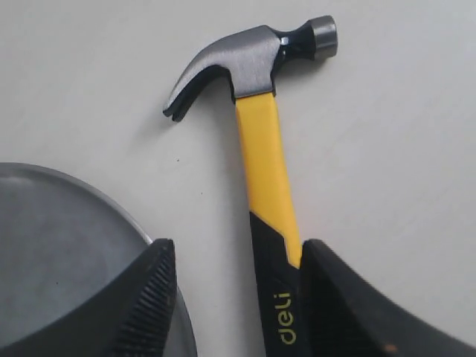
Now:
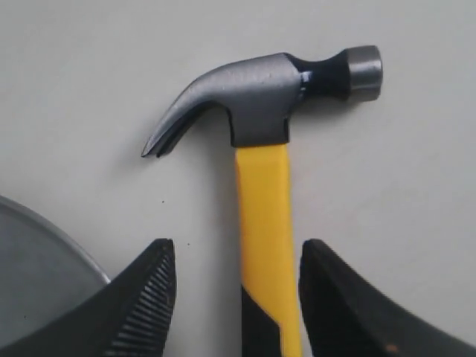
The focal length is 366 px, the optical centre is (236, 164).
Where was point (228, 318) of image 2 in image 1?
[240, 252]
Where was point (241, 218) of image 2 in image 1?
[244, 154]
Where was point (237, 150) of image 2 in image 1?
[237, 101]
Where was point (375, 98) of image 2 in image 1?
[335, 54]
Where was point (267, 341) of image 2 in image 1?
[274, 251]
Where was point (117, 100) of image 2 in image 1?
[137, 84]
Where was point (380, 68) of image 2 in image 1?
[335, 30]
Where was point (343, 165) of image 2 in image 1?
[319, 111]
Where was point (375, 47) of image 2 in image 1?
[330, 16]
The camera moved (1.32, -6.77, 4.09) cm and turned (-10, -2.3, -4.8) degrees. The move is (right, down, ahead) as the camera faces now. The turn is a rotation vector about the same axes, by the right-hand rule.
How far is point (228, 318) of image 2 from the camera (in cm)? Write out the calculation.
In image 1: (240, 252)
Lens distortion: small
Corrected for the turn = (240, 252) rotated by (10, 2.3, 4.8) degrees = (250, 187)
Disparity in y = 187 − 318 = -131 px
Pixels from centre = 187 − 164 = 23 px
Depth = (focal length × move down − pixels from centre × move ahead) ÷ disparity = (366 × (-6.77) − 23 × 4.09) ÷ (-131) = (-2477.82 − 94.07) ÷ (-131) = -2571.89 ÷ (-131) = 19.6 cm
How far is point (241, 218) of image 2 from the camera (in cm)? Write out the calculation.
In image 1: (244, 154)
Lens distortion: small
Corrected for the turn = (244, 154) rotated by (10, 2.3, 4.8) degrees = (263, 90)
Disparity in y = 90 − 218 = -128 px
Pixels from centre = 90 − 164 = -74 px
Depth = (focal length × move down − pixels from centre × move ahead) ÷ disparity = (366 × (-6.77) − (-74) × 4.09) ÷ (-128) = (-2477.82 − (-302.66)) ÷ (-128) = -2175.16 ÷ (-128) = 17.0 cm
